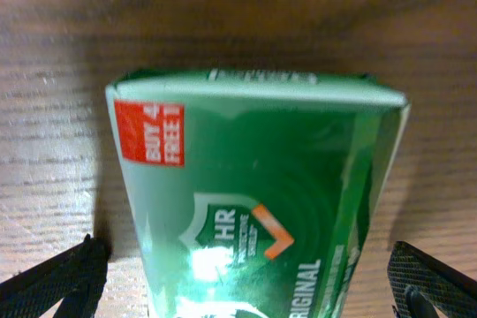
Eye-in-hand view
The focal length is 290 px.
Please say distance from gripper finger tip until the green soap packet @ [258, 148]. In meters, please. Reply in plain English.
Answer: 0.055m.
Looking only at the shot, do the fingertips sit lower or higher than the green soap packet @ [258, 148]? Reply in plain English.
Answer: In the shot, the fingertips appear lower than the green soap packet @ [258, 148].
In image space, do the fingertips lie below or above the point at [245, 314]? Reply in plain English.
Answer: In the frame, the fingertips are above the point at [245, 314].
